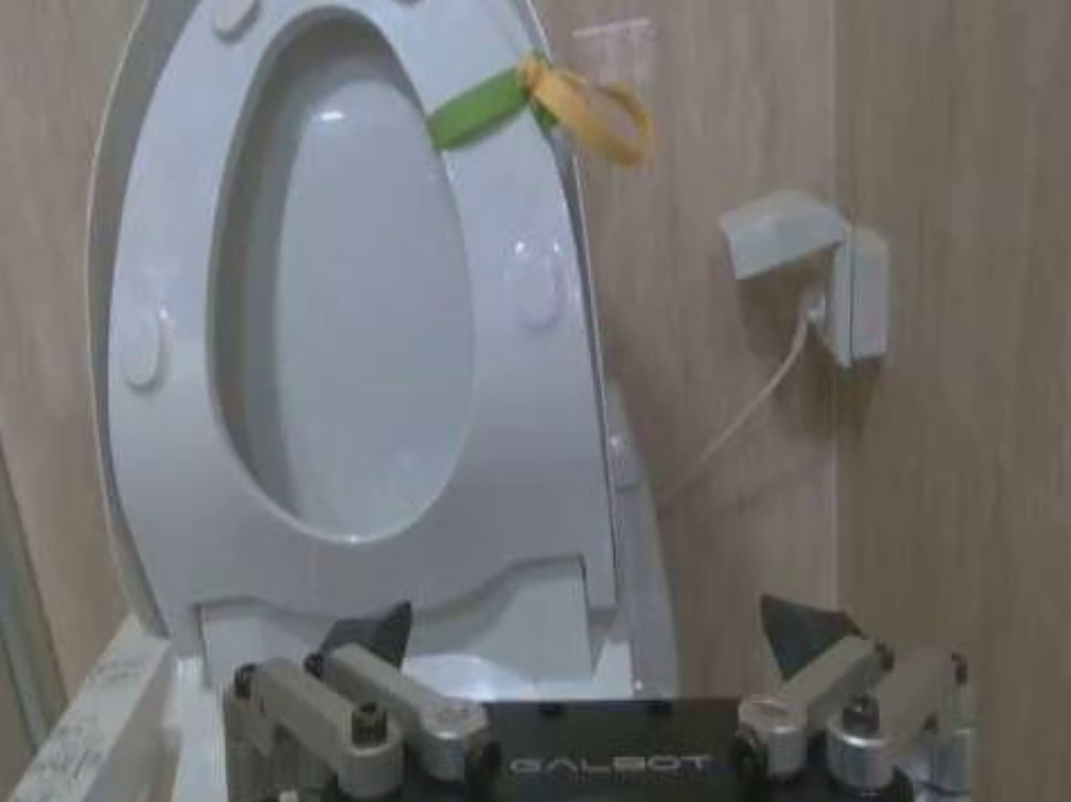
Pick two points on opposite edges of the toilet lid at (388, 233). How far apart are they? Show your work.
Physical size ~ 36.4 cm
Endpoints: (92, 264), (579, 214)
Apparent size = sqrt((579 - 92)**2 + (264 - 214)**2) = 490 px
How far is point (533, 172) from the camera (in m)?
0.53
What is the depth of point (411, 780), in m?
0.14
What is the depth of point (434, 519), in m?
0.55
